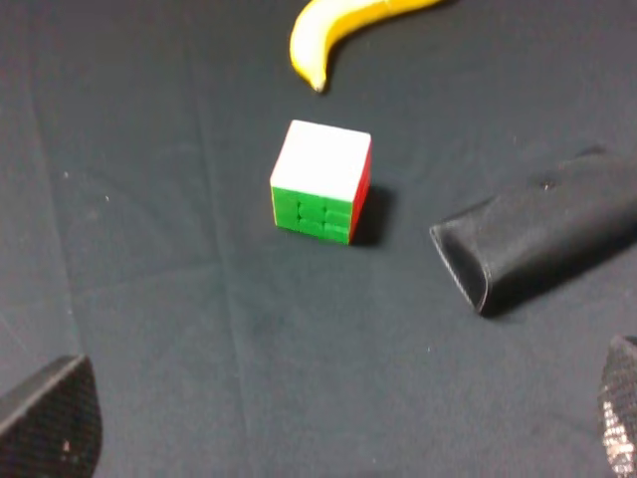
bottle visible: No
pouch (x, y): (542, 229)
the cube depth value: 39.0 cm
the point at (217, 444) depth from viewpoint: 35.8 cm
